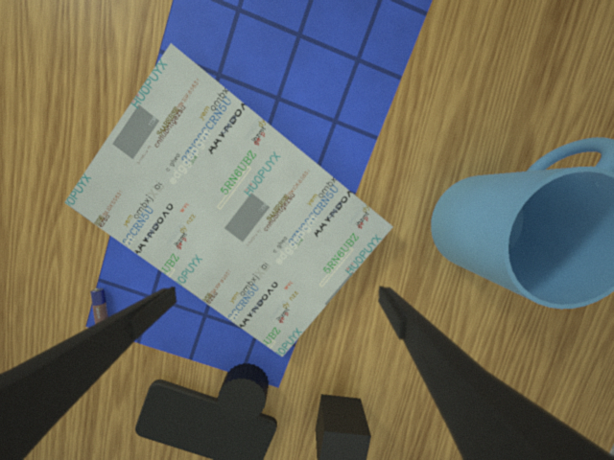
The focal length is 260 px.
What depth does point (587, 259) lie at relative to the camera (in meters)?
0.19

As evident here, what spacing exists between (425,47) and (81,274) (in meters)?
0.39

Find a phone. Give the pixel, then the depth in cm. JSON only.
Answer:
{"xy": [201, 425], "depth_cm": 27.2}

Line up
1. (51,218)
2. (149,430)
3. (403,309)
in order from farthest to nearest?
(149,430)
(51,218)
(403,309)

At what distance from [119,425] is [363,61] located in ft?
1.46

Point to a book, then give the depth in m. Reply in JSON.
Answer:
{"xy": [225, 204], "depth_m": 0.231}

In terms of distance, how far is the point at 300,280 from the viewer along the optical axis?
24.3cm

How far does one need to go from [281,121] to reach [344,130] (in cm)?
5.9

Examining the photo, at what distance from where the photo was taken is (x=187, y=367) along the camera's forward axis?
27.1 cm

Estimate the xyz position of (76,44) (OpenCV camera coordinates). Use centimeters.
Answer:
(-19.9, -16.0, 22.3)

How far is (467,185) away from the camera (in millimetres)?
223

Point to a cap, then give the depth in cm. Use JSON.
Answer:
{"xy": [244, 392], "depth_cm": 25.1}

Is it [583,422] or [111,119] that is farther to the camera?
[583,422]

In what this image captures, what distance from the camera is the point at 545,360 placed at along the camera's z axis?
0.28 m

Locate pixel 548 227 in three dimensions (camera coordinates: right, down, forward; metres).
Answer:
(0.210, -0.002, 0.224)

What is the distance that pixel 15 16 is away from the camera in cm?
21.9

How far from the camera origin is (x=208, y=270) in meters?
0.24

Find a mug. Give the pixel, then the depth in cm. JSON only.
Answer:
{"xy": [544, 231], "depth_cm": 22.7}

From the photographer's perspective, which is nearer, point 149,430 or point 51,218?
point 51,218

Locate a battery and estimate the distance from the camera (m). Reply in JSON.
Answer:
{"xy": [99, 304], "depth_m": 0.249}

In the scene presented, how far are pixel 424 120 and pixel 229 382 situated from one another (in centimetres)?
30.9

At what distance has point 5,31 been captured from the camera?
0.22 metres

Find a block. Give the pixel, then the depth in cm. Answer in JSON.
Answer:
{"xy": [342, 428], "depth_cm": 24.0}
